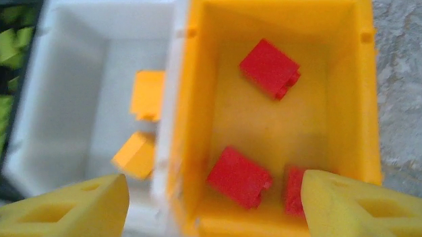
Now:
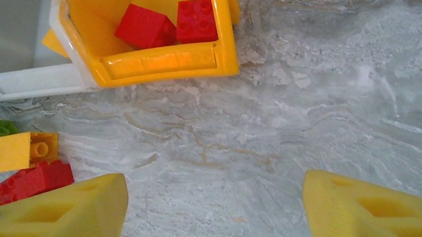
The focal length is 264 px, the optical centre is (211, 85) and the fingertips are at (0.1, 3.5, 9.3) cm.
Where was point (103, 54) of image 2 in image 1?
[195, 208]
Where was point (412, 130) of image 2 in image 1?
out of view
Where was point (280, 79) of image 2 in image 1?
out of view
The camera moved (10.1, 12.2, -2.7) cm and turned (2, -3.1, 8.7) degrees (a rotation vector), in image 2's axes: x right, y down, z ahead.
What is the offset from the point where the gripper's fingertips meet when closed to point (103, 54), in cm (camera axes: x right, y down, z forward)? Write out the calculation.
Same point in image 1: (195, 208)
Lens distortion: small
Corrected for the turn = (195, 208) rotated by (-2, 3.1, -8.7) degrees = (229, 219)
Disparity in y = 219 − 54 = 165 px
Pixels from centre = 219 − 85 = 134 px
Depth = (focal length × move down − pixels from centre × move ahead) ÷ disparity = (264 × 12.2 − 134 × (-2.7)) ÷ 165 = (3220.8 − (-361.8)) ÷ 165 = 3582.6 ÷ 165 = 21.7 cm
Right of the camera = (x − centre x) × depth ÷ focal length = (103 − 211) × 21.7 ÷ 264 = -8.9 cm
Down from the camera = (y − centre y) × depth ÷ focal length = (54 − 85) × 21.7 ÷ 264 = -2.5 cm
Offset = (right, down, depth) − fingertips = (-8.9, -2.5, 21.7) − (0.1, 3.5, 9.3) = (-9.0, -6.0, 12.4) cm
Would closing now pinch that exact spot? no
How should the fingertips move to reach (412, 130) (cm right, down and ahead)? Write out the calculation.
Same point in image 1: out of view, so can't triangulate
Depth by eye ≈ 18.3 cm
Right of the camera ≈ 14.1 cm
Down from the camera ≈ 3.2 cm
Offset = (right, down, depth) − fingertips = (14.1, 3.2, 18.3) − (0.1, 3.5, 9.3) = (14.0, -0.3, 9.0) cm
Would closing now pinch that exact spot? no
